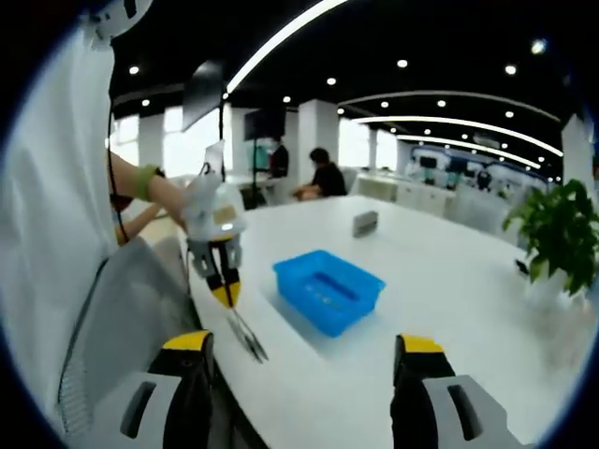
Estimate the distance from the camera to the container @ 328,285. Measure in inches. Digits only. 15.0
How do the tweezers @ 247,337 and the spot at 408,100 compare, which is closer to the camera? tweezers @ 247,337
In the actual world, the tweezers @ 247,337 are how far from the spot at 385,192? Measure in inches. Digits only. 129.0
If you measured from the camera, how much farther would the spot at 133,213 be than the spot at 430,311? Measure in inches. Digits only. 105.0
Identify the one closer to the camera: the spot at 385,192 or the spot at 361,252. spot at 361,252
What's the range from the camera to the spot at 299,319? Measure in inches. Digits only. 11.9
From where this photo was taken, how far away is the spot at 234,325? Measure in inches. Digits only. 11.1
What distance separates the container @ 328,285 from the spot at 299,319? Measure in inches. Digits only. 4.1
